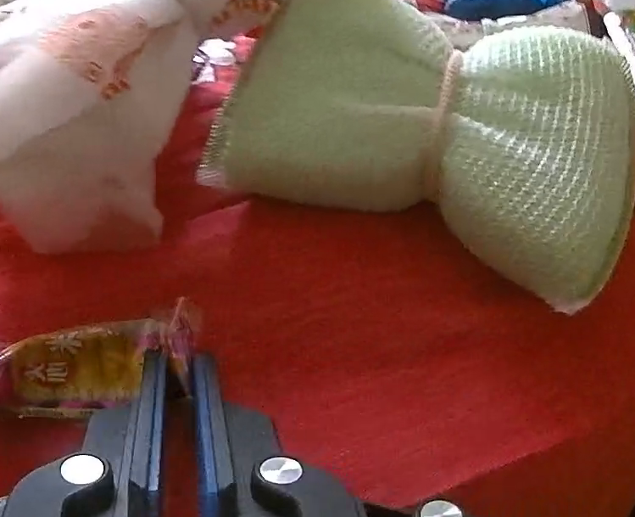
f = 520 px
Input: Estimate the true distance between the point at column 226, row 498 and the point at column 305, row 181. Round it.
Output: 10 centimetres.
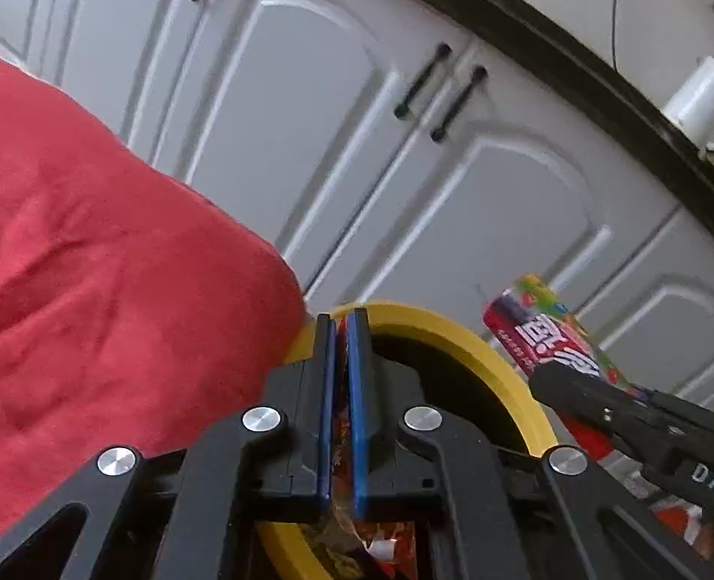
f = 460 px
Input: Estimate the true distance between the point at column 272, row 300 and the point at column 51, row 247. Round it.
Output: 13 centimetres.
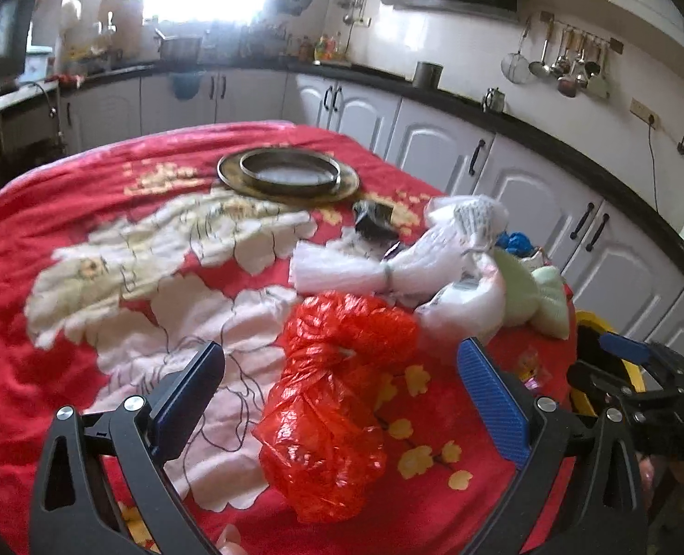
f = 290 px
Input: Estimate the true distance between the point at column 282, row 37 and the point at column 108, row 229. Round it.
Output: 207 centimetres.
